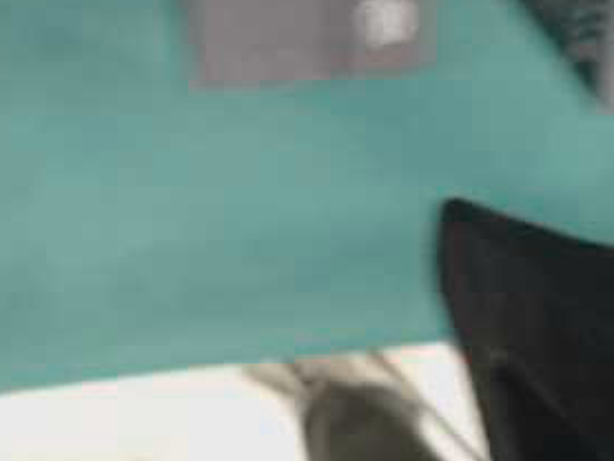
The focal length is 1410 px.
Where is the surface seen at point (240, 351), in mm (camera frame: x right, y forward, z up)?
(-22, 470, -40)

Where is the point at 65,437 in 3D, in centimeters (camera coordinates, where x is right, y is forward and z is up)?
(-8.1, 47.4, -7.0)

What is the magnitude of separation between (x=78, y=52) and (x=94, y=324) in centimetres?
9.8

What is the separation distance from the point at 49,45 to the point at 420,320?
0.162 m

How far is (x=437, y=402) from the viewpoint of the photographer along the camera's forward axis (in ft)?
1.642

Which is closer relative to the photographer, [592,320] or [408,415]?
[592,320]

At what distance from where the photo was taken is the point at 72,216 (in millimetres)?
427

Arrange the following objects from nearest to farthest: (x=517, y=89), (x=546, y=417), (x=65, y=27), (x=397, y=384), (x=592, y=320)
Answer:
(x=592, y=320), (x=546, y=417), (x=65, y=27), (x=517, y=89), (x=397, y=384)

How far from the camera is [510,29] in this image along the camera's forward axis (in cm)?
42.5

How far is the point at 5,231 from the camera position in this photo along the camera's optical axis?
1.393ft

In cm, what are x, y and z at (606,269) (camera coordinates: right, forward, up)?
(2.7, 13.3, -0.4)

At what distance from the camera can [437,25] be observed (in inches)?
16.51

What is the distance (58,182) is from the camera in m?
0.419

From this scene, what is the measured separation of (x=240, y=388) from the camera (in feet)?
1.574

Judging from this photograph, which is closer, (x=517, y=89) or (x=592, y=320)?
(x=592, y=320)

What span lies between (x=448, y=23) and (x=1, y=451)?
0.205 metres

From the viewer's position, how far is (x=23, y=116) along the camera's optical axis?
404mm

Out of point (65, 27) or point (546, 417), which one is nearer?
point (546, 417)

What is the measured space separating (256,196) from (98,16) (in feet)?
0.262

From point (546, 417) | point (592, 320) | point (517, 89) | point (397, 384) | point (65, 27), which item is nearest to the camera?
point (592, 320)

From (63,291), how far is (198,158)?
2.44 inches

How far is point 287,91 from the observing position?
0.420m

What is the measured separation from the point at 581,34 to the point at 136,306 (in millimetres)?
176
